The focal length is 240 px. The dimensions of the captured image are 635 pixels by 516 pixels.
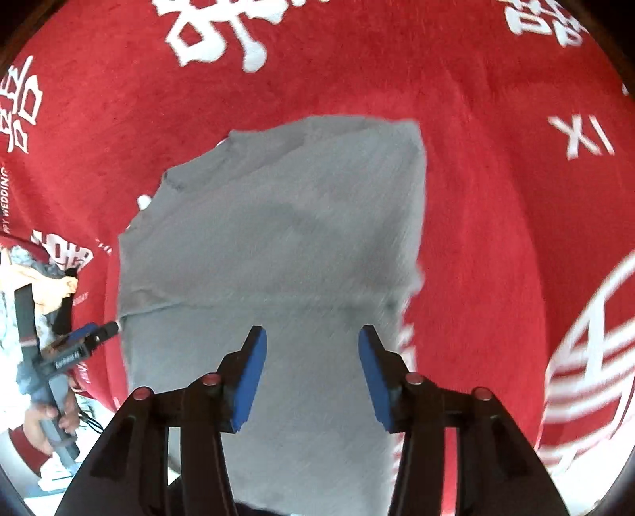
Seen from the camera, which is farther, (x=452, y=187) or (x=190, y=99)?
(x=190, y=99)

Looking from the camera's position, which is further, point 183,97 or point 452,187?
point 183,97

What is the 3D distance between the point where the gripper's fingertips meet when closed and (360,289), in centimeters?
4.7

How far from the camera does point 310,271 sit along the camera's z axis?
0.569ft

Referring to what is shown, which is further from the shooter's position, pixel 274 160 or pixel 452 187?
pixel 274 160

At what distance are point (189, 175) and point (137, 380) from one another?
312 millimetres

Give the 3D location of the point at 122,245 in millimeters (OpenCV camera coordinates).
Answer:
(-333, -45, 335)

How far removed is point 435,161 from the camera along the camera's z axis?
0.553 feet

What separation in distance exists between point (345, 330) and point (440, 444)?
0.380ft

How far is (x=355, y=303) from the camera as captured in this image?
0.524 feet

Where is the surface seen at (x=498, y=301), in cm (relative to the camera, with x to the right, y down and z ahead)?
(13.3, 2.2, 13.6)

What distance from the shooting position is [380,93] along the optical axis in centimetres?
19.9

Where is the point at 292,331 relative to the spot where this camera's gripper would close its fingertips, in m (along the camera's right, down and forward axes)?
(-0.016, 0.009, 0.051)

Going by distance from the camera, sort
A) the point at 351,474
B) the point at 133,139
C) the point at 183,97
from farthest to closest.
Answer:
the point at 133,139
the point at 183,97
the point at 351,474

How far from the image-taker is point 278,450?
17.1 cm

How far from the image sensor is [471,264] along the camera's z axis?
146 mm

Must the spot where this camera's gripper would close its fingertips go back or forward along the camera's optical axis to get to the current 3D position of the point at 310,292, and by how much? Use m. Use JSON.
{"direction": "forward", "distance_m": 0.045}

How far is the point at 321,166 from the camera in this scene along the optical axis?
0.18 m

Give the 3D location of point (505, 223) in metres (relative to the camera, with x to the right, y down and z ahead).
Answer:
(0.153, -0.037, 0.146)

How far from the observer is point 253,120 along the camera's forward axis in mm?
241

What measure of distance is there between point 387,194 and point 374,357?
0.11 m

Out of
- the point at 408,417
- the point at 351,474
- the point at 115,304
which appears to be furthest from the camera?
the point at 115,304

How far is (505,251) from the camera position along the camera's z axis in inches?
5.59

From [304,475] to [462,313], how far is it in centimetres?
18.7

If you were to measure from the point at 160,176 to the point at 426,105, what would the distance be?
1.205 ft

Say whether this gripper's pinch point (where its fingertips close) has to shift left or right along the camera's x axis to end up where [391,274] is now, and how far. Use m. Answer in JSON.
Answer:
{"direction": "right", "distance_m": 0.048}

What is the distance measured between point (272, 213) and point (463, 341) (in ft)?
0.56
